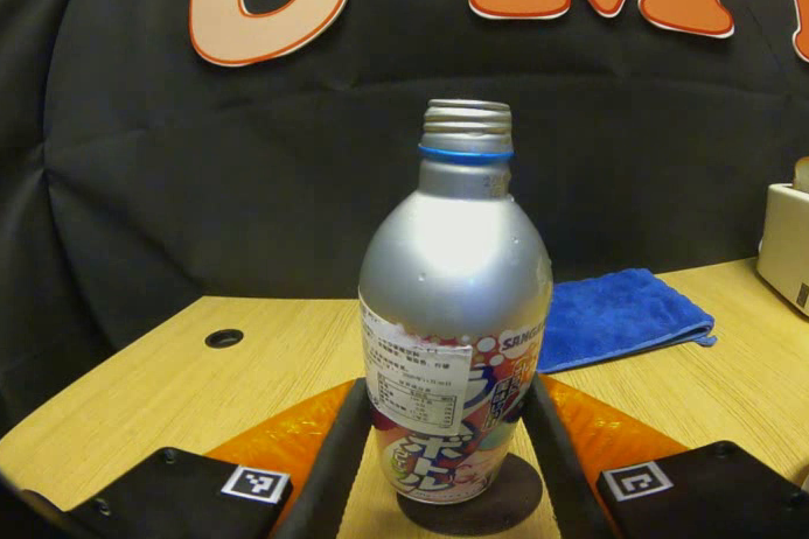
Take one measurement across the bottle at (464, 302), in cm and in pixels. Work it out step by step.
Real size ≈ 5.2 cm
Edge pixels: (359, 281), (545, 319)
Apparent size = √((545 - 359)² + (319 - 281)²) = 190 px
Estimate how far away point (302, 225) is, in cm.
46.4
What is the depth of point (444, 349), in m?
0.088
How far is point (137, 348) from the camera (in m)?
0.348
